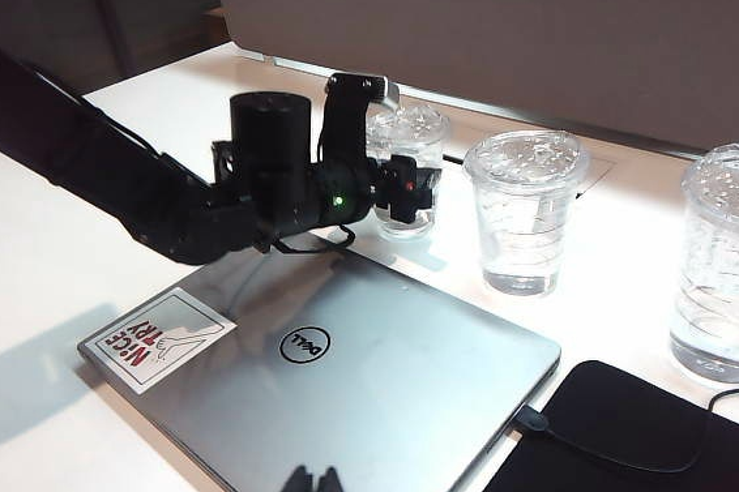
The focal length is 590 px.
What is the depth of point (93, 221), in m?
0.701
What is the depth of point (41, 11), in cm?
217.0
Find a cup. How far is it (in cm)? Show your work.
Position in the image: (727, 321)
Edges: (727, 145), (727, 383)
Apparent span = 383 - 145 = 238 px
Actual span ≈ 16.4 cm
Distance from the camera = focal length · actual span / apparent span = 590 · 16.4 / 238 = 40.7 cm
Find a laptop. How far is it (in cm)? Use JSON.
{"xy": [276, 362], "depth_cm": 46.1}
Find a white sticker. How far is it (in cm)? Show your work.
Position in the image: (156, 338)
Edges: (111, 369), (204, 304)
Apparent span = √((204 - 111)² + (369 - 304)²) = 113 px
Actual span ≈ 9.1 cm
Distance from the camera = focal length · actual span / apparent span = 590 · 9.1 / 113 = 47.5 cm
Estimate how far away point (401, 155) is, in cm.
52.3
